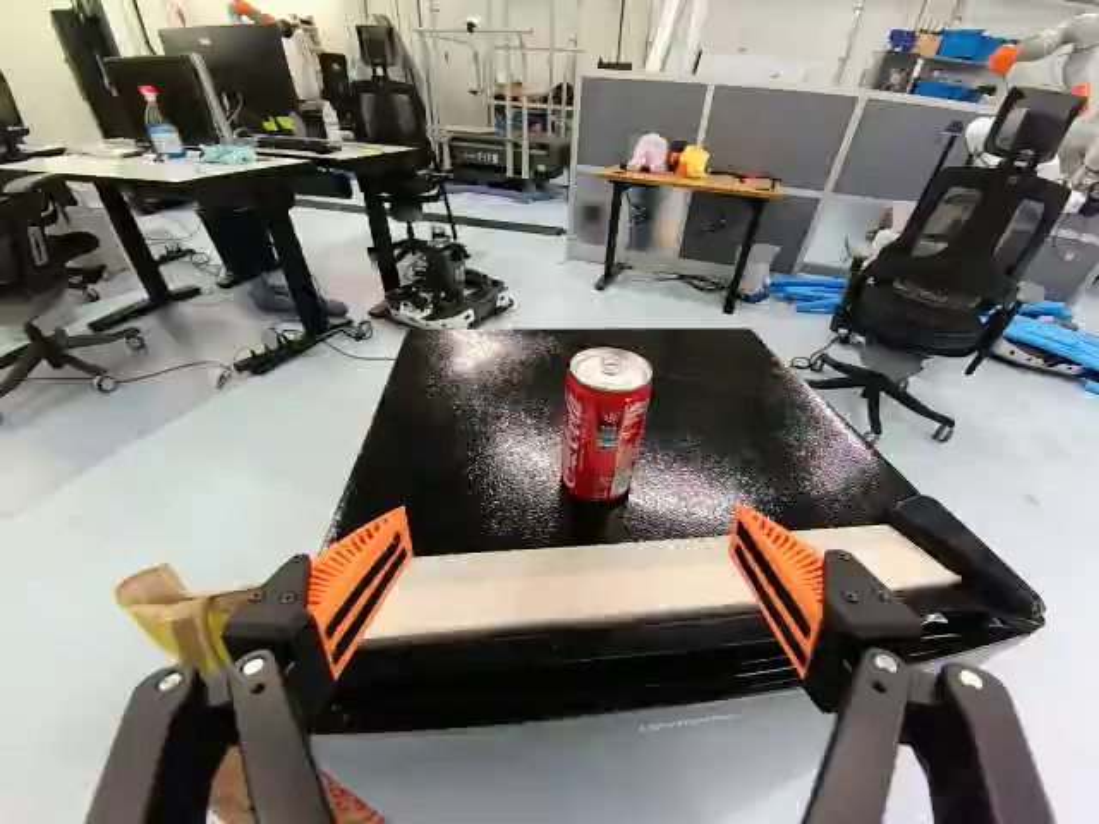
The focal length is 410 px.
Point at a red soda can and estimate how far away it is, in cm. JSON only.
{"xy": [608, 381], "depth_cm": 26.0}
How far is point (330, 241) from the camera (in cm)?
339.0
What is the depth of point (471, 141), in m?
4.846
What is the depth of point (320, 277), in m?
2.769
